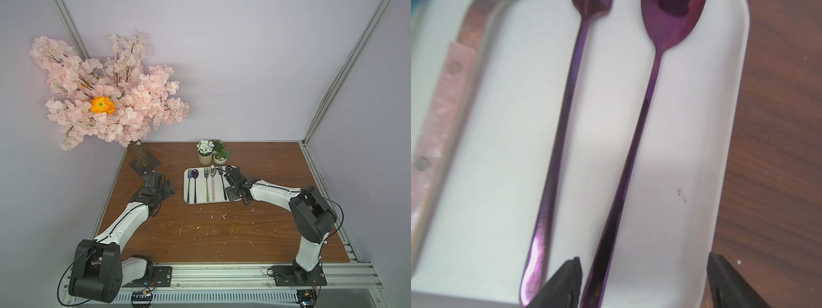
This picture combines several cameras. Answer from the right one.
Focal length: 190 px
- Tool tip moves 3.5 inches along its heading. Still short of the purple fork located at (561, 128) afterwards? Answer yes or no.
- no
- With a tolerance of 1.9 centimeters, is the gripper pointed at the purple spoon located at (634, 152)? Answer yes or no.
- no
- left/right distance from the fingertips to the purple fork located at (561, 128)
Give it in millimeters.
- From here, 45 millimeters left.
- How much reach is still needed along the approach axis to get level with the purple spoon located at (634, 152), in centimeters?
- 4 centimeters forward.
